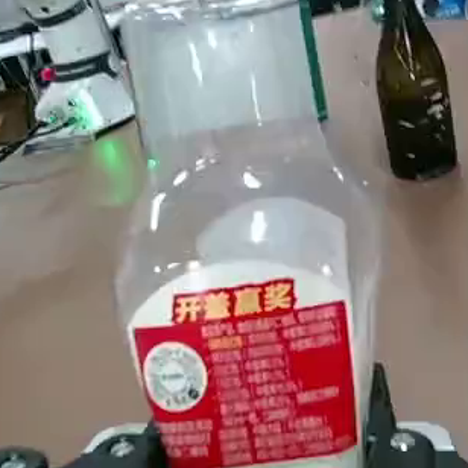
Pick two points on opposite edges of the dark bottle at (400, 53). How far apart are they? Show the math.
Actual span ≈ 7.1 cm
Opposite edges: (377, 57), (437, 49)
Apparent span = √((437 - 377)² + (57 - 49)²) = 61 px
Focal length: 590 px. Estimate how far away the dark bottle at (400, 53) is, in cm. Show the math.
Depth = focal length × actual span / apparent span = 590 × 7.1 / 61 = 68.7 cm
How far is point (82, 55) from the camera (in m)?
1.158
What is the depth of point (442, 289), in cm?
53.4
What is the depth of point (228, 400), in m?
0.109
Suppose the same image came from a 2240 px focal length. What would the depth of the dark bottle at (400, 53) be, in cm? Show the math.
Depth = focal length × actual span / apparent span = 2240 × 7.1 / 61 = 260.7 cm
